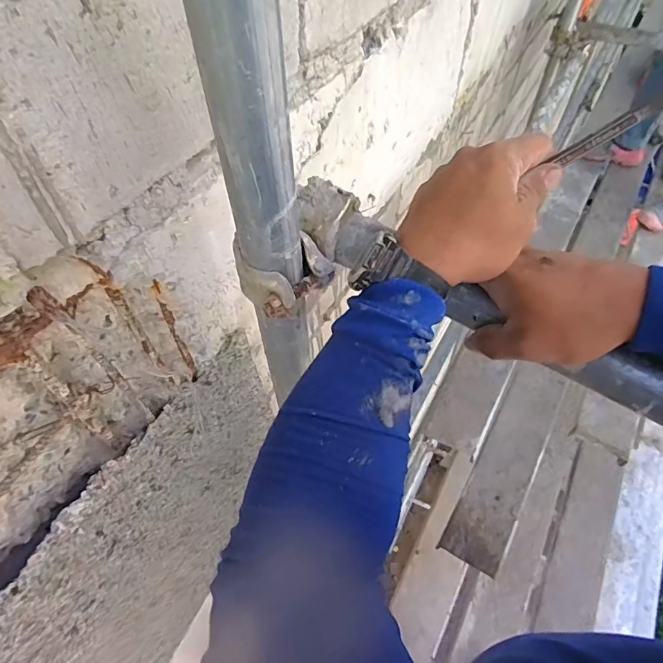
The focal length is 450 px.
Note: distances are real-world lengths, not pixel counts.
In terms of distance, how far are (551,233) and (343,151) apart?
1235 millimetres

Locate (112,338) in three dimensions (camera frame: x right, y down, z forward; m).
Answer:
(-0.250, 0.008, 0.515)

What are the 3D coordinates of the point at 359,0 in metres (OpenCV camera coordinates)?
(0.037, -0.442, 0.605)

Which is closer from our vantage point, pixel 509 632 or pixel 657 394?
pixel 657 394

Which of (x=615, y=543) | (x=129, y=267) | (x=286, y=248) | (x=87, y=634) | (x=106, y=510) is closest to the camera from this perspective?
(x=286, y=248)

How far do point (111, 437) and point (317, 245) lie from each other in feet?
1.302

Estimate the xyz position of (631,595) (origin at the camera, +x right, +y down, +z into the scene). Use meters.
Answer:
(0.883, 0.777, 1.353)

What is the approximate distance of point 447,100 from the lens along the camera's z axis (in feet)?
3.809

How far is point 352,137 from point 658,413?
0.608 meters

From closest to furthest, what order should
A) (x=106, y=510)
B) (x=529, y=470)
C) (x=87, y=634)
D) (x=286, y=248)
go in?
(x=286, y=248) < (x=106, y=510) < (x=87, y=634) < (x=529, y=470)

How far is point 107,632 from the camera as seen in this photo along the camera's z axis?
2.308 feet

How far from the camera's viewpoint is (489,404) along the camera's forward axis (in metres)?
1.284

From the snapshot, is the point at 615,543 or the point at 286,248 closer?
the point at 286,248

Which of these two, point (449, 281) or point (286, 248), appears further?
point (286, 248)

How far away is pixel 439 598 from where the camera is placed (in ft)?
4.406

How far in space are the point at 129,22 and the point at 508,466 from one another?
48.83 inches

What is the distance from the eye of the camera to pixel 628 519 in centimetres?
150.8

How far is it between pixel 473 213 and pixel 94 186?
0.998 ft

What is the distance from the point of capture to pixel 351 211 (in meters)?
0.394

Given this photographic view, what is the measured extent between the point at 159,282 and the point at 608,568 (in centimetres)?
157.5

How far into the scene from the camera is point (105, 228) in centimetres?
41.5

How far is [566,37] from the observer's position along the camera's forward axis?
153.5 cm

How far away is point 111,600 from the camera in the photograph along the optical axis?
2.220ft
